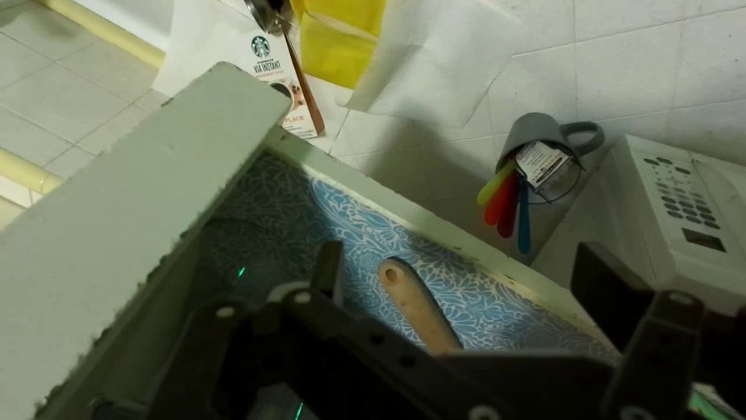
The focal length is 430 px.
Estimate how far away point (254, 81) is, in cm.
24.1
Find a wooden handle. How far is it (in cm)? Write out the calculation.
Location: (417, 306)
Edge pixels: (404, 318), (433, 297)
Size in pixels = √((433 - 404)² + (318 - 297)²) = 36 px
Real size ≈ 2.5 cm
Depth = focal length · real size / size in pixels = 430 · 2.5 / 36 = 29.9 cm
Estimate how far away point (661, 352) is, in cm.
8.8
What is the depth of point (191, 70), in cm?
63.9
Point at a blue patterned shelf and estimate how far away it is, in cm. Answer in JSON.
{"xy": [373, 227], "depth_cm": 27.1}
